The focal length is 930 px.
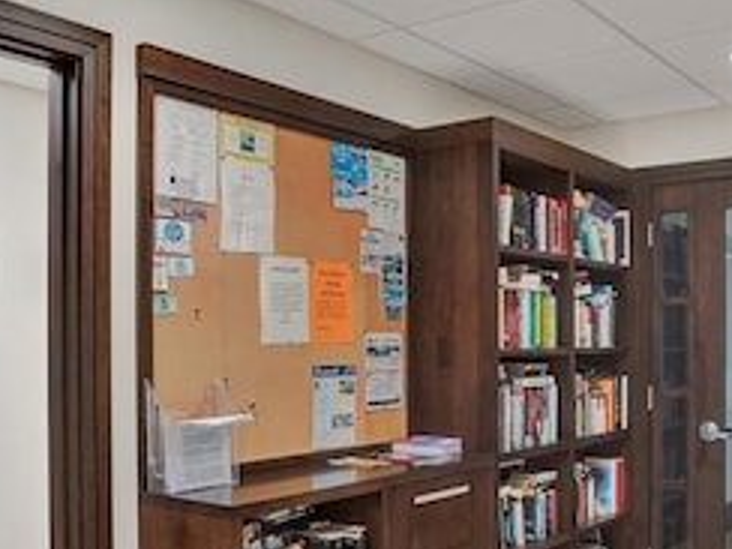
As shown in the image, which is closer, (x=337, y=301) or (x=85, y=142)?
(x=85, y=142)

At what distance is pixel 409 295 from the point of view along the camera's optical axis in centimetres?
386

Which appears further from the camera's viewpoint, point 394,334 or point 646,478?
point 646,478

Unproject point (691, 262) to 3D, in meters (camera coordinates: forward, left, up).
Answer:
(4.46, -1.62, 0.06)

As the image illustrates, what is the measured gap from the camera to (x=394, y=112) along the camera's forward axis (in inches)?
155

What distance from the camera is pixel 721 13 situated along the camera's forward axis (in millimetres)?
3214

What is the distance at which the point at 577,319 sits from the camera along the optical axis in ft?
13.9

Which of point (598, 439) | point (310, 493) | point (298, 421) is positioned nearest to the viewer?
point (310, 493)

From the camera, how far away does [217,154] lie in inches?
125

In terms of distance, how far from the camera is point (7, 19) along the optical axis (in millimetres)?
2660

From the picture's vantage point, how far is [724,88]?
4.13 m

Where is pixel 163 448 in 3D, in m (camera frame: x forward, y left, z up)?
(2.86, 0.60, -0.53)

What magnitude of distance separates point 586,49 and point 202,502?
2.28 metres

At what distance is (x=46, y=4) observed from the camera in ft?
9.10

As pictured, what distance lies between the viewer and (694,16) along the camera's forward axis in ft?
10.7

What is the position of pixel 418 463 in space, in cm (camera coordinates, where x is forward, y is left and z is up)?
(334, -20, -69)

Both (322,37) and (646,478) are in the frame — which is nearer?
(322,37)

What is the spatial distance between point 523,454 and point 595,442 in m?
0.67

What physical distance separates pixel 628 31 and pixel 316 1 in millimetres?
1149

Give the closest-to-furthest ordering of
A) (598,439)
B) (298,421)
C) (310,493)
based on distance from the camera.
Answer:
1. (310,493)
2. (298,421)
3. (598,439)

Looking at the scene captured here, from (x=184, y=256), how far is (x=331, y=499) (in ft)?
2.95

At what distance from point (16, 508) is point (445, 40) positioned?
2790 millimetres

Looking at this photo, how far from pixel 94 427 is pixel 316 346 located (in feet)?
3.15
